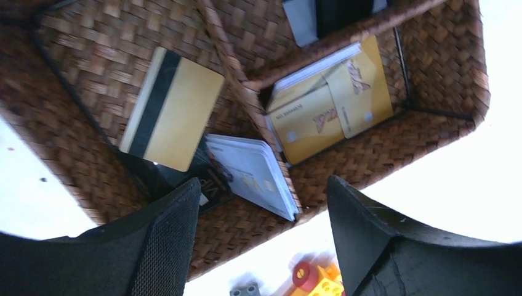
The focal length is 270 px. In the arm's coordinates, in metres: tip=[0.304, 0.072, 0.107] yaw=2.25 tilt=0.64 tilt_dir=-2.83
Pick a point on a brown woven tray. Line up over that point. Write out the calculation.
Brown woven tray: at (100, 36)
Spot straight below the gripper: (255, 167)
Offset right in the picture ≈ -0.098 m
Offset up in the picture ≈ 0.084 m
Picture right, in the arm's axes = (cos(yaw), sin(yaw)) = (cos(2.25), sin(2.25)) = (-0.628, 0.778)
Picture up, in the arm's axes = (-sin(yaw), cos(yaw)) = (-0.778, -0.628)
Move = offset right × picture right + offset up × picture up = -0.098 × (-0.628, 0.778) + 0.084 × (-0.778, -0.628) = (-0.004, -0.129) m
Goal = tip + move = (0.304, 0.072) + (-0.004, -0.129) = (0.300, -0.057) m
Distance to move = √((-0.004)² + (-0.129)²) = 0.129 m
Lined up to begin with (within 0.02 m)? 0.129 ≥ 0.02, so no
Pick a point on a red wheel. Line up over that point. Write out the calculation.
Red wheel: at (305, 279)
Spot straight below the gripper: (255, 167)
Offset right in the picture ≈ 0.064 m
Offset up in the picture ≈ -0.145 m
Picture right, in the arm's axes = (cos(yaw), sin(yaw)) = (cos(2.25), sin(2.25)) = (-0.628, 0.778)
Picture up, in the arm's axes = (-sin(yaw), cos(yaw)) = (-0.778, -0.628)
Move = offset right × picture right + offset up × picture up = 0.064 × (-0.628, 0.778) + (-0.145) × (-0.778, -0.628) = (0.073, 0.141) m
Goal = tip + move = (0.304, 0.072) + (0.073, 0.141) = (0.377, 0.213) m
Distance to move = √(0.073² + 0.141²) = 0.159 m
Lined up to begin with (within 0.02 m)? 0.159 ≥ 0.02, so no
